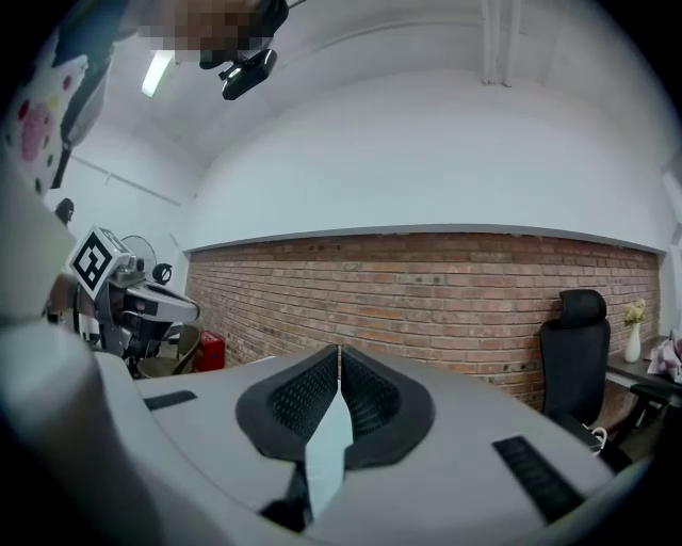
camera depth of the point at x=320, y=266	96.8 centimetres
viewer distance to the point at x=348, y=209	79.8 centimetres
additional distance the point at x=214, y=368 beyond the point at x=310, y=198	18.9 centimetres
the point at x=309, y=342 depth estimate	89.8 centimetres
camera-to-point at x=442, y=262 distance	70.5 centimetres
range the point at x=310, y=198 to the point at x=214, y=368	165.3 centimetres
distance between the point at x=309, y=342 and the point at x=320, y=266	46.7 centimetres
